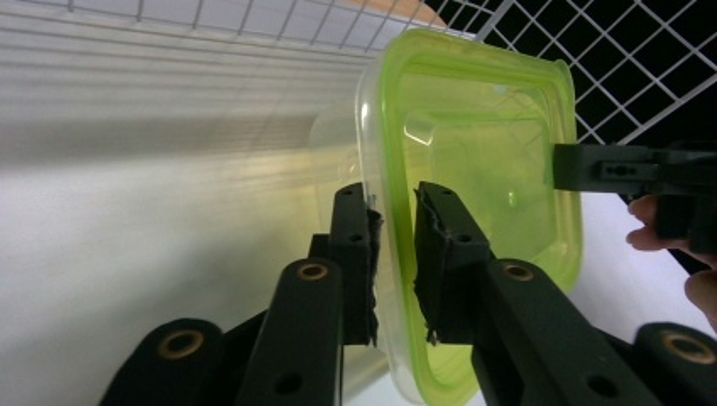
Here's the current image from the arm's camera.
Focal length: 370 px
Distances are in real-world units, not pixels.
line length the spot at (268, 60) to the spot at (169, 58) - 5.4 centimetres
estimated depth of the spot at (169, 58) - 16.9 centimetres
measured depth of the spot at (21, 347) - 9.0 centimetres
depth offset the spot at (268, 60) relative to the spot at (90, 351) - 11.0 centimetres
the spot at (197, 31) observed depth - 18.9 centimetres
